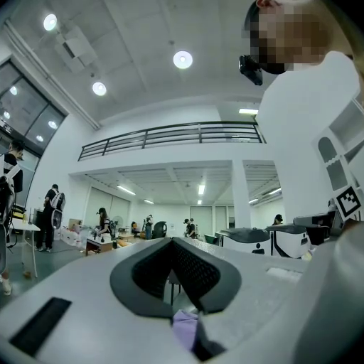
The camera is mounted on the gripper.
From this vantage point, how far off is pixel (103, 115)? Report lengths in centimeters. 392.7 cm
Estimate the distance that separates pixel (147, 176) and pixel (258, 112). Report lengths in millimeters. 4083 mm
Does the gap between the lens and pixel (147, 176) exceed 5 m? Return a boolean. false
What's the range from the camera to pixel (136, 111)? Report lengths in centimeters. 392.9 cm
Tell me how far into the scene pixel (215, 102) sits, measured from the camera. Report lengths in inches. 138.7 in
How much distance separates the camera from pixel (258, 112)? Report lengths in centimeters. 243.1 cm
